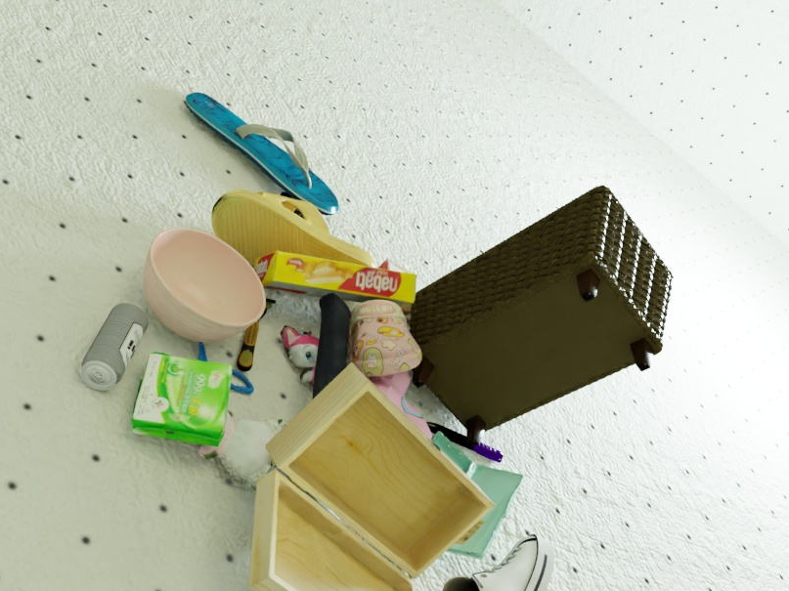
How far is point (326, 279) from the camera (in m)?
1.17
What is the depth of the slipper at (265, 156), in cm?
138.4
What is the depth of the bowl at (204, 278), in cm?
106.3
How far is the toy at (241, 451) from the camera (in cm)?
97.5
